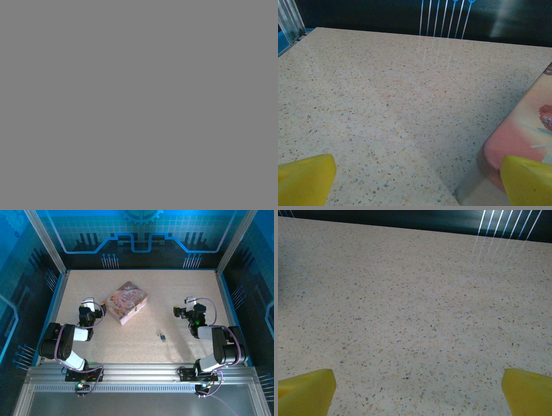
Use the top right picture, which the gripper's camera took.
<question>Work out how far left or right the pink tin at column 524, row 124 is from the claw.
Options: right: 7.7 cm | left: 7.7 cm</question>
<answer>right: 7.7 cm</answer>
<question>From the fingertips, how far forward (along the gripper axis) is the pink tin at column 524, row 124?
Options: 2.0 cm | 0.7 cm | 3.3 cm | 1.2 cm</question>
<answer>3.3 cm</answer>
<question>I'd like to know the vertical offset, gripper frame, from my fingers' line to the pink tin at column 524, row 124.</question>
<answer>up: 0.5 cm</answer>
